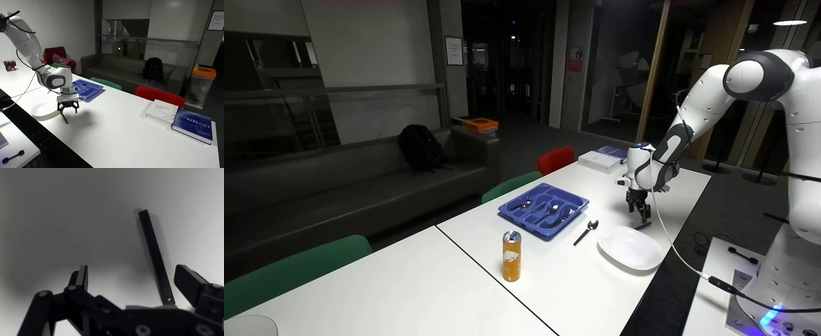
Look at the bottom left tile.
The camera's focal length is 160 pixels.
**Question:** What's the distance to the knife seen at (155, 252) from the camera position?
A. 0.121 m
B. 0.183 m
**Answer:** B. 0.183 m

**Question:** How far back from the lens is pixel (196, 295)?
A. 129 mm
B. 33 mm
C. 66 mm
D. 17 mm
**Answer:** A. 129 mm

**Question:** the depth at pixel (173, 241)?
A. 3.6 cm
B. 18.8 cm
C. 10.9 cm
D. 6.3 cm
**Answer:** B. 18.8 cm

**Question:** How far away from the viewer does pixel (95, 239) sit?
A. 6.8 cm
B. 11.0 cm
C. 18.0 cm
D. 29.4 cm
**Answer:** C. 18.0 cm

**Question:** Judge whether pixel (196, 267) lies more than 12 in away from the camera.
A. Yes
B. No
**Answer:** B. No

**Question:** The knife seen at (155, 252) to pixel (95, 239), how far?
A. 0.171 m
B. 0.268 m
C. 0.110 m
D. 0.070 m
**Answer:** D. 0.070 m

